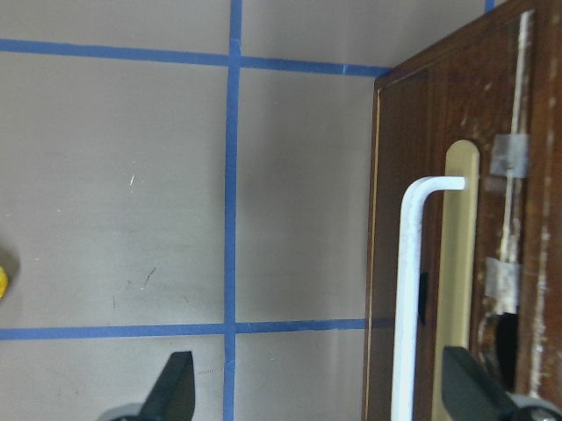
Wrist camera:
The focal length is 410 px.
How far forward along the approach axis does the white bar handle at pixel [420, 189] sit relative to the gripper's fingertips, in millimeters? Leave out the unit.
73
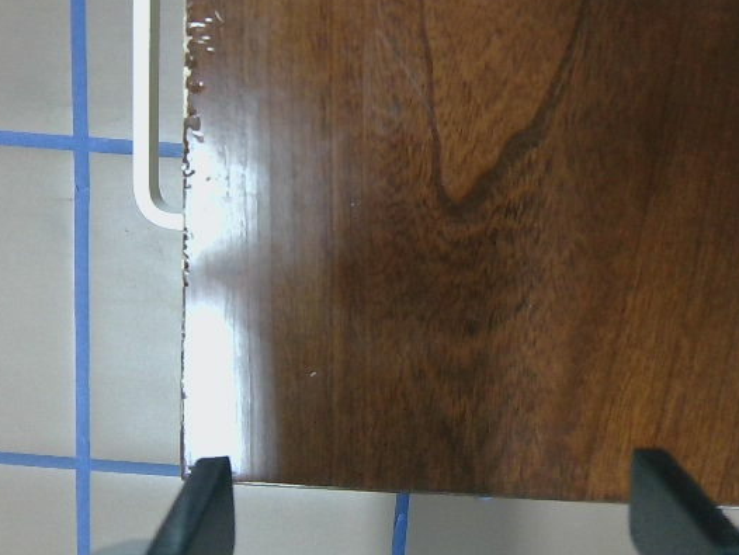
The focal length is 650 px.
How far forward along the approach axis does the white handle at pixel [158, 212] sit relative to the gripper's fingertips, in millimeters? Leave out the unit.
141
